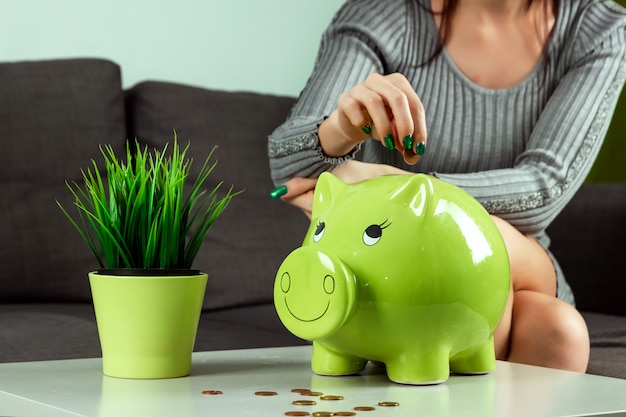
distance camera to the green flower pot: 5.1 ft
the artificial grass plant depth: 5.2 ft
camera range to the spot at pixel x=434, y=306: 5.0 ft
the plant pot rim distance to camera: 5.1 ft
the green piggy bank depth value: 4.9 ft
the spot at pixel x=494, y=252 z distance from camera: 5.2 ft
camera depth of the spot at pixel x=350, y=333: 5.0 ft
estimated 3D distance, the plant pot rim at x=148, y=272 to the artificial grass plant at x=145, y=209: 0.3 ft
